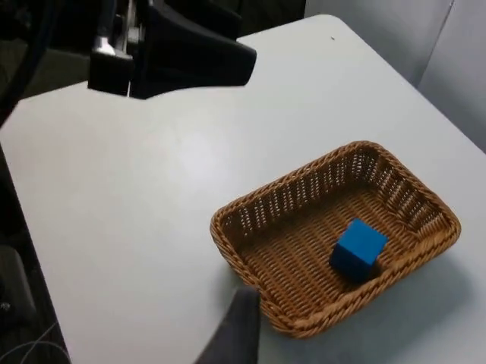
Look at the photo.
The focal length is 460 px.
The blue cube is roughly 5 centimeters across.
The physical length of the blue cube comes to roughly 7 centimeters.
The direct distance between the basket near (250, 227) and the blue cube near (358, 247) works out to 15 centimeters.
